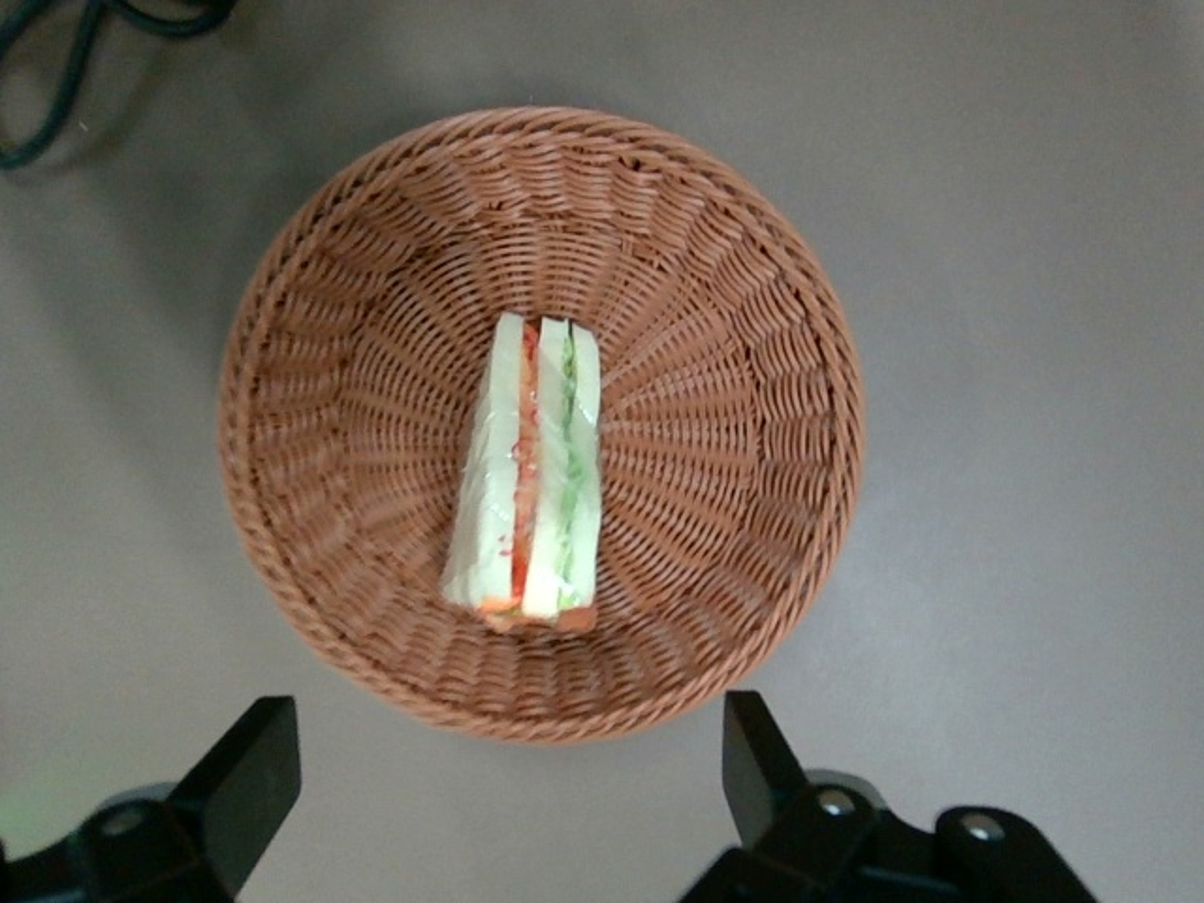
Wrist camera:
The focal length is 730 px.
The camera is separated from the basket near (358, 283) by 34.7 cm.
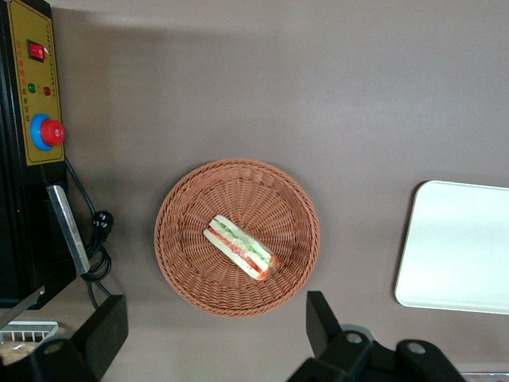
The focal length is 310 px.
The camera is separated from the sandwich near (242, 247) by 51.2 cm.
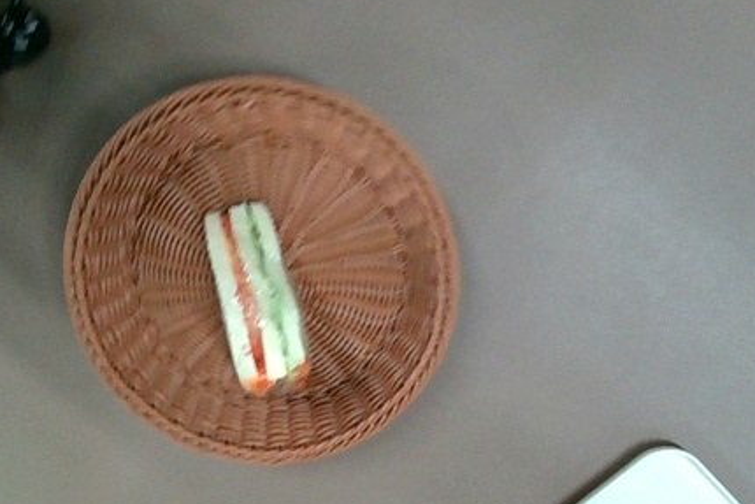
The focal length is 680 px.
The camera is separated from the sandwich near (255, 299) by 47.1 cm.
